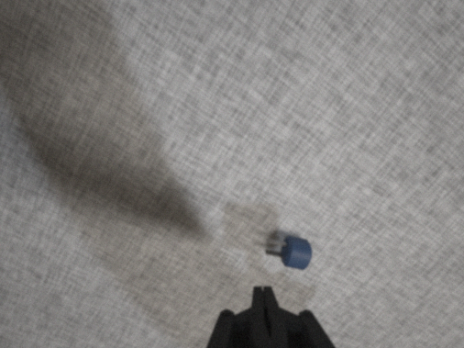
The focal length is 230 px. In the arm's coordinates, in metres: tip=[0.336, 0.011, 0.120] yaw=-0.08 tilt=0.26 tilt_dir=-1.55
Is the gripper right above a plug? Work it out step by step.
Plug: at (292, 252)
Spot straight below the gripper: (255, 240)
Offset right in the image ≈ 0.032 m
Offset up in the image ≈ 0.004 m
Image right, in the arm's axes = (cos(yaw), sin(yaw)) = (cos(-0.08), sin(-0.08)) = (0.997, -0.080)
Image up, in the arm's axes = (-sin(yaw), cos(yaw)) = (0.080, 0.997)
Move = offset right × image right + offset up × image up = 0.032 × (0.997, -0.080) + 0.004 × (0.080, 0.997) = (0.032, 0.001) m
New position = tip + move = (0.336, 0.011) + (0.032, 0.001) = (0.368, 0.012) m
Length of the move = √(0.032² + 0.001²) = 0.032 m
Lined up (within 0.02 m)? 0.032 ≥ 0.02, so no
